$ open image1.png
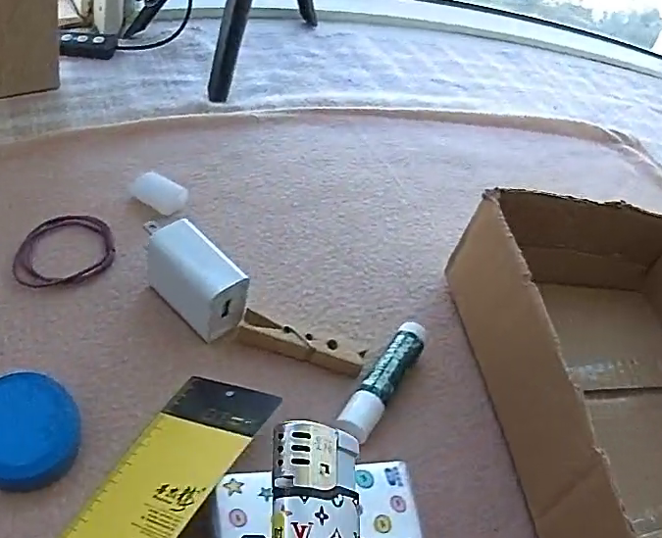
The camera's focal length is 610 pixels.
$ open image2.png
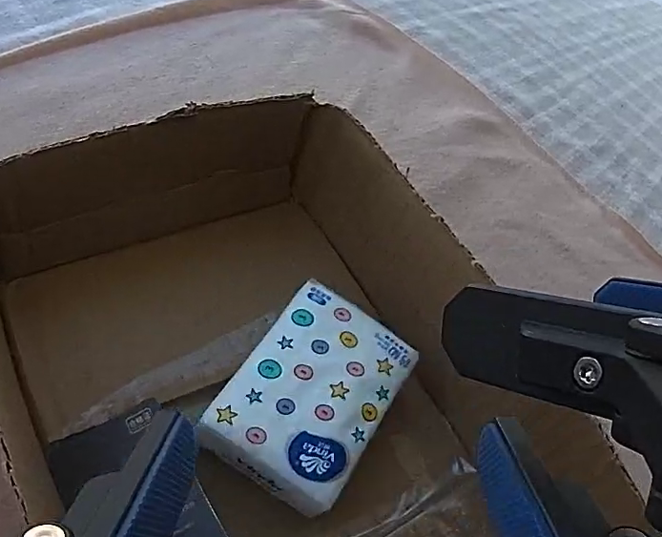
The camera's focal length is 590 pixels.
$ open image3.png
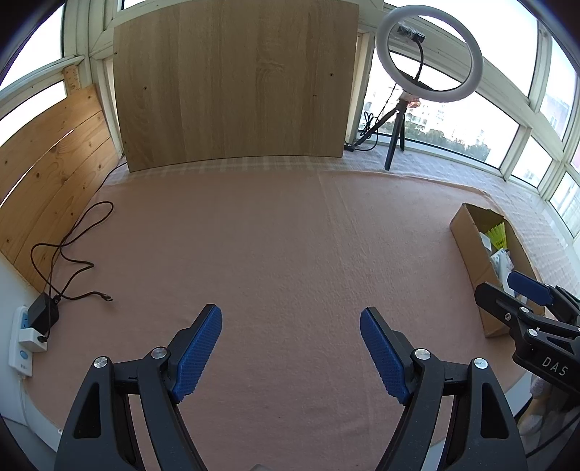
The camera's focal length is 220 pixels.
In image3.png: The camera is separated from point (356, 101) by 47 centimetres.
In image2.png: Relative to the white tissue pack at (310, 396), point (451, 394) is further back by 4 centimetres.
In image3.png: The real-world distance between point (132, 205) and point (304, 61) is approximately 47 centimetres.
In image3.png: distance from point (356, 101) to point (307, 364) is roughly 59 centimetres
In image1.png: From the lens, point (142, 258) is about 30 centimetres away.
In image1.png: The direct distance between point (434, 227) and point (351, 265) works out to 7 centimetres.
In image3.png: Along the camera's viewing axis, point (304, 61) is 35 centimetres out.
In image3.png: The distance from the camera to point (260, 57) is 33 centimetres.
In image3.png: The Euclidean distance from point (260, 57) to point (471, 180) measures 76 centimetres.
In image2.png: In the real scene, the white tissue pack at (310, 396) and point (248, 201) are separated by 11 centimetres, point to point.
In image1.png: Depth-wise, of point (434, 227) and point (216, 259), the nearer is point (216, 259).
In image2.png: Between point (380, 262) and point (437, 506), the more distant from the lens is point (380, 262).
